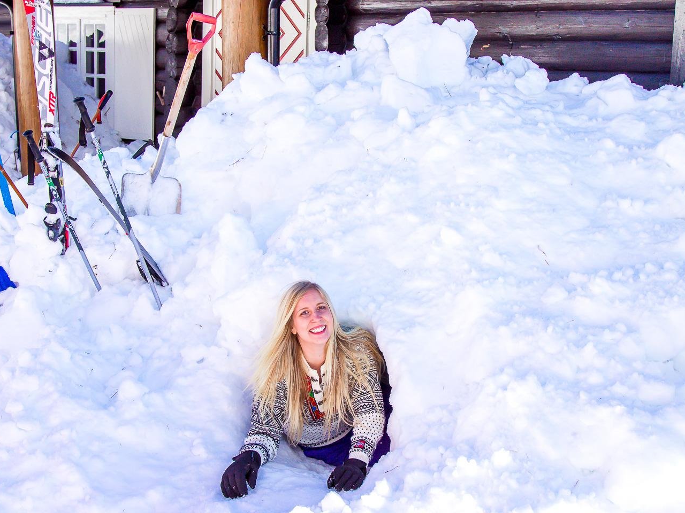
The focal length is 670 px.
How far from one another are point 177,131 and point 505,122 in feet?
16.7

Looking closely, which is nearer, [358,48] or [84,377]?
[84,377]

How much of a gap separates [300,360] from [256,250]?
771 mm

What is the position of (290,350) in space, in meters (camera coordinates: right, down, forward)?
(-0.24, 0.43, 3.05)

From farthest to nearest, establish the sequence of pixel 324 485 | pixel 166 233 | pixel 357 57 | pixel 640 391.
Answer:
pixel 357 57 > pixel 166 233 > pixel 324 485 > pixel 640 391

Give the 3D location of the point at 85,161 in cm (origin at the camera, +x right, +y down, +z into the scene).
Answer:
(-186, -69, 482)

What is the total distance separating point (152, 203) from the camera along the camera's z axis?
4.24 m

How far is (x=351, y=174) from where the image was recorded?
373cm

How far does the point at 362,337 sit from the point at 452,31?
2.30 m

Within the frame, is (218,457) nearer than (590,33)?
Yes

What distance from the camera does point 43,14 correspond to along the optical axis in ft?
14.0

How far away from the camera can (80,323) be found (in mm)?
3473

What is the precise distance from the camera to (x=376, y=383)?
10.1 ft

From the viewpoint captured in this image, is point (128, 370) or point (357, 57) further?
point (357, 57)

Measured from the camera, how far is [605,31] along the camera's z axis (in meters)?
5.20

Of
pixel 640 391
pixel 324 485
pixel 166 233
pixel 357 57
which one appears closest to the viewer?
pixel 640 391

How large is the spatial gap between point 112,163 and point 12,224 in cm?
85

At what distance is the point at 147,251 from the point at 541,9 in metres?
3.74

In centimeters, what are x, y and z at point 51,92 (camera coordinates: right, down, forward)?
(-175, -99, 401)

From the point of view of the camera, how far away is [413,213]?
132 inches

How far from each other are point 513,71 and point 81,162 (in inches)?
122

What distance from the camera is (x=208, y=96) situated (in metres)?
7.86

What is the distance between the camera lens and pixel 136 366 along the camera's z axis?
326cm
